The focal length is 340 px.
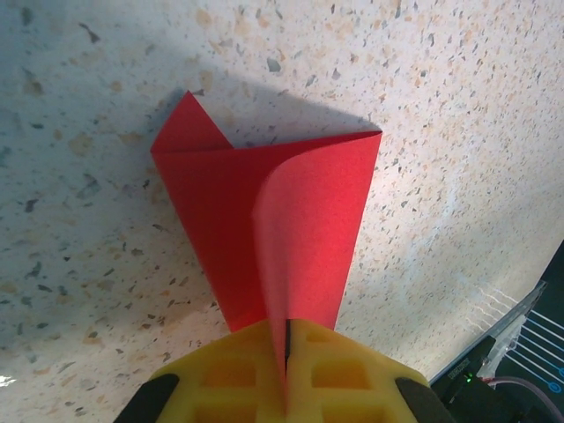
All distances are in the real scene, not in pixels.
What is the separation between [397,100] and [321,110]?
1.39 inches

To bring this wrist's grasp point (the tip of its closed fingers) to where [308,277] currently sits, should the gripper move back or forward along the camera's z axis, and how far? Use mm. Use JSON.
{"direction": "forward", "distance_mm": 28}

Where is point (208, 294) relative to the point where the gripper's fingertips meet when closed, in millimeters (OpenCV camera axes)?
(-23, -10, 7)

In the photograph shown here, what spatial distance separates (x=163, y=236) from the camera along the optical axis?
8.2 cm

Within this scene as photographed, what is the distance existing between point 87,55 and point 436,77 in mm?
113

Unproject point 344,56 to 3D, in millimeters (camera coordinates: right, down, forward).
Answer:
(17, -42, 92)

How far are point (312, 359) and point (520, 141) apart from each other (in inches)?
8.18

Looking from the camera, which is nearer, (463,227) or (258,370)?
(258,370)

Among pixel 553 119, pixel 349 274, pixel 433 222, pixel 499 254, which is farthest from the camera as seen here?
pixel 499 254

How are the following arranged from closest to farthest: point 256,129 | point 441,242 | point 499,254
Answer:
1. point 256,129
2. point 441,242
3. point 499,254

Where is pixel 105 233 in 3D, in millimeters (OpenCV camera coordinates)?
(-38, 5, 73)

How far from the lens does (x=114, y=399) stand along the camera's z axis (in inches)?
3.76

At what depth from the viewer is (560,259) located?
0.555m

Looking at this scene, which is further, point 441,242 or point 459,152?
point 441,242

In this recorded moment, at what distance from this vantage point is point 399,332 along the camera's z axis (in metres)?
0.224

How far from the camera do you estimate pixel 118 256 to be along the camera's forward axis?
0.254ft

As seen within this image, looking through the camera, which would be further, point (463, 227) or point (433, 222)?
point (463, 227)

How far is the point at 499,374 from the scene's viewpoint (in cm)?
64.8

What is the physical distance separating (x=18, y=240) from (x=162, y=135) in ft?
0.109

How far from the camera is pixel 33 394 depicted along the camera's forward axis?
79 millimetres

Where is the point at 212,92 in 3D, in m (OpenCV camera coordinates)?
(-0.015, -0.026, 0.074)

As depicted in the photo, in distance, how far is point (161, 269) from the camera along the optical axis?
86 millimetres

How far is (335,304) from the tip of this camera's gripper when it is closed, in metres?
0.055

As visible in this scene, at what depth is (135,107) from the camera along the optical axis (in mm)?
66

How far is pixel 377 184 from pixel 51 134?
10.4 centimetres

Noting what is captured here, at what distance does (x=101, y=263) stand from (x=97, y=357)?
0.092 feet

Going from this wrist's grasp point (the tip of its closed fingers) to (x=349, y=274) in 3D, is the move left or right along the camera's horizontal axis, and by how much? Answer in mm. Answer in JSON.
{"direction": "right", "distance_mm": 28}
